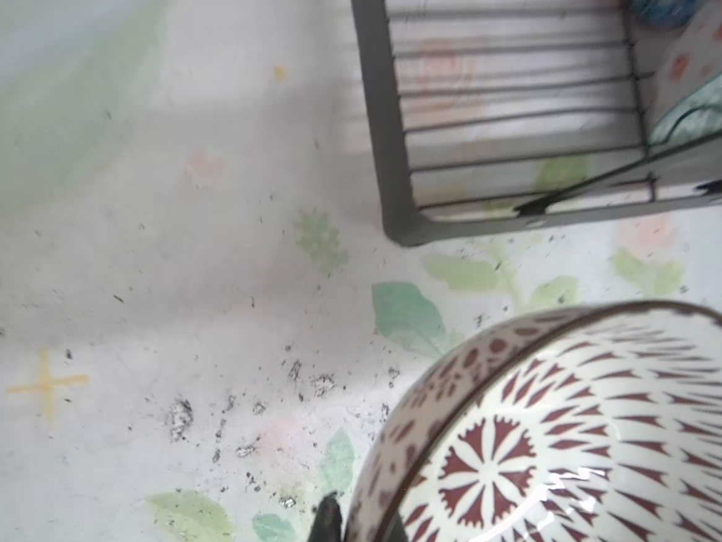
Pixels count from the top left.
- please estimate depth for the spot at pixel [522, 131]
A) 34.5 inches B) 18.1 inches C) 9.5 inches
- C
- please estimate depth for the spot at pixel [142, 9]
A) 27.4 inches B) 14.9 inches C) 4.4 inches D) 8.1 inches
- D
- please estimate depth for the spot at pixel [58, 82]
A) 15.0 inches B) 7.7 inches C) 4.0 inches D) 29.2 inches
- B
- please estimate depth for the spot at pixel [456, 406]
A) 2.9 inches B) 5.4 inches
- A
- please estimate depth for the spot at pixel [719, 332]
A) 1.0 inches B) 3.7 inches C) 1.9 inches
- B
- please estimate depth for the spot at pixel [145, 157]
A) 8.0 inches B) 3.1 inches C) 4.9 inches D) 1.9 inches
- A
